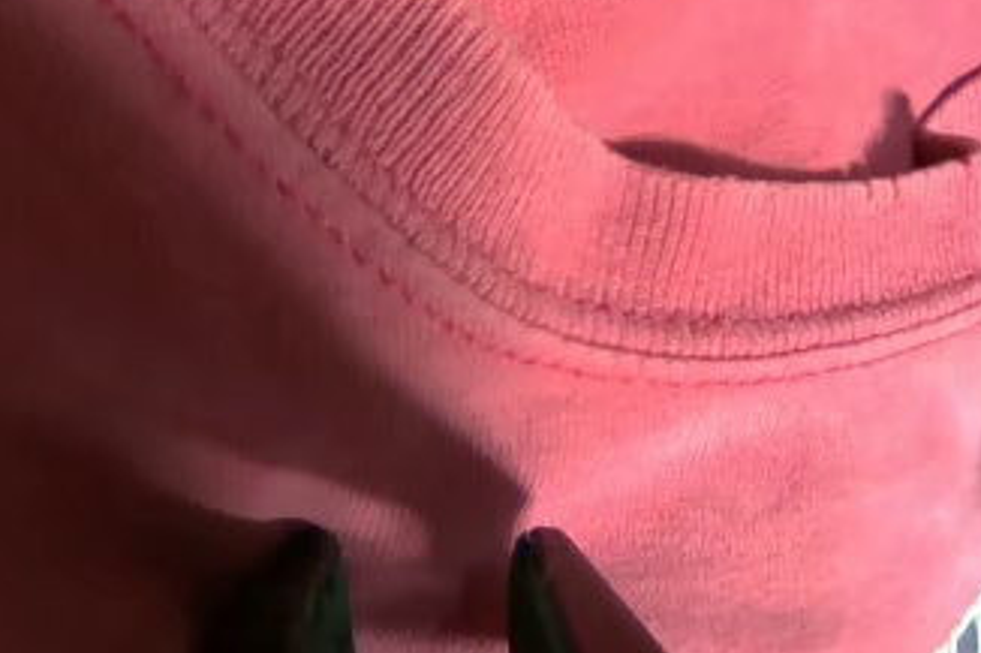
(1) Up or down, and how much, to bring the fingers in line with the T-shirt near 425,109 in the wrist camera picture?
Solution: up by 0.038 metres
(2) What forward advance puts the fingertips level with the T-shirt near 425,109?
Solution: 0.029 metres
